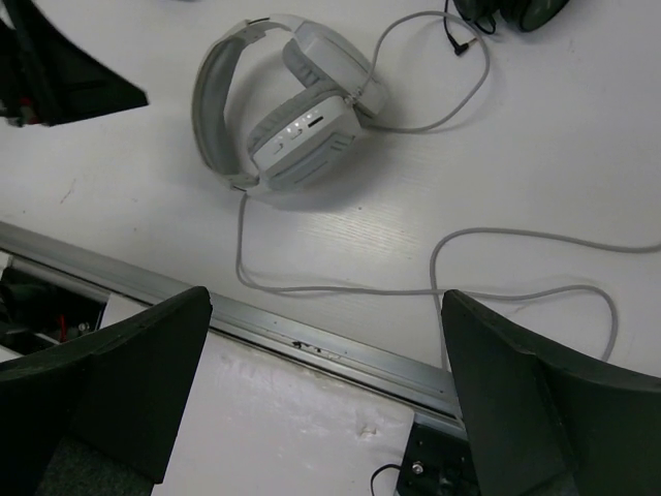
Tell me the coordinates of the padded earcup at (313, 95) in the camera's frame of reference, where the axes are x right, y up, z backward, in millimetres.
(-22, 125, -338)
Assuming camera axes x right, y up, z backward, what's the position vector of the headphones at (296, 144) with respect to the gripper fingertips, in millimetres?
(-30, 104, -193)
